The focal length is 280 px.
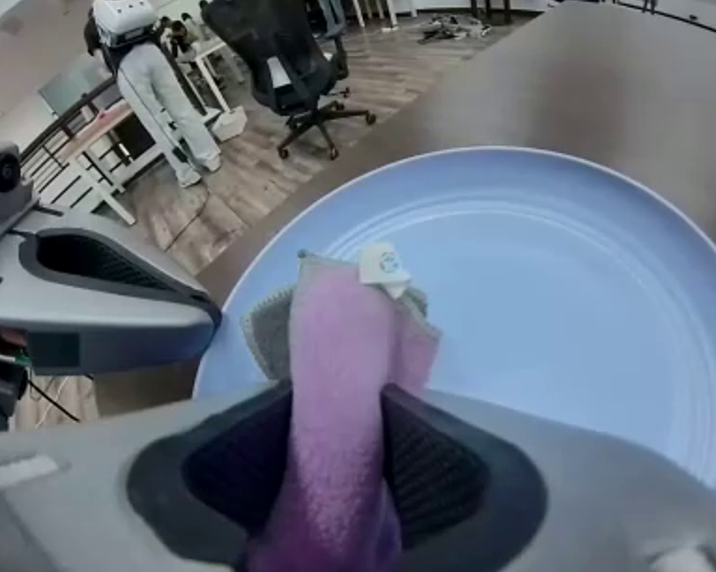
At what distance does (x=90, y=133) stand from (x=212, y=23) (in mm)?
1325

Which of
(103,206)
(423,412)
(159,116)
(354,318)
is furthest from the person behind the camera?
(103,206)

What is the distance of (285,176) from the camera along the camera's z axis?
162.3 centimetres

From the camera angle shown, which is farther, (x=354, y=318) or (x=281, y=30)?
(x=281, y=30)

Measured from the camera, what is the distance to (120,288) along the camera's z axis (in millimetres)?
93

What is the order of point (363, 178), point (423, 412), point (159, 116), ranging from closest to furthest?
point (423, 412) < point (363, 178) < point (159, 116)

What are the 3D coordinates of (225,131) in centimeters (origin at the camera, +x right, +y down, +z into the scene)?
(-119.5, -137.5, 213.8)

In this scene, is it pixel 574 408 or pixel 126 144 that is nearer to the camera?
pixel 574 408

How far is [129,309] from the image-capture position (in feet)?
0.292

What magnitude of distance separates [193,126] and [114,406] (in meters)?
2.200

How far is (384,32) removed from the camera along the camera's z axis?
3.109 m

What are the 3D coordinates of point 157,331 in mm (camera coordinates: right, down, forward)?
(-76, 20, 94)

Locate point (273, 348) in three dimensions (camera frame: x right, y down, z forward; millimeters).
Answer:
(-35, 27, 116)

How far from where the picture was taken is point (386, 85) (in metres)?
2.052

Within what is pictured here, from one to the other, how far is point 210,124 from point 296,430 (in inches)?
127.67

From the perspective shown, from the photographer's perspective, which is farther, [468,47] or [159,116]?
[468,47]

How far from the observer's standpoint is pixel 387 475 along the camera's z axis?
0.099 metres

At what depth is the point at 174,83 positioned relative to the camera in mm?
1420

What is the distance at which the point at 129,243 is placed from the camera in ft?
0.378

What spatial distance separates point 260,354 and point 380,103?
2.258m

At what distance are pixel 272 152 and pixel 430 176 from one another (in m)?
1.995

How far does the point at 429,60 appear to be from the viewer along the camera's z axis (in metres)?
2.185

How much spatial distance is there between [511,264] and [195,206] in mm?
2042
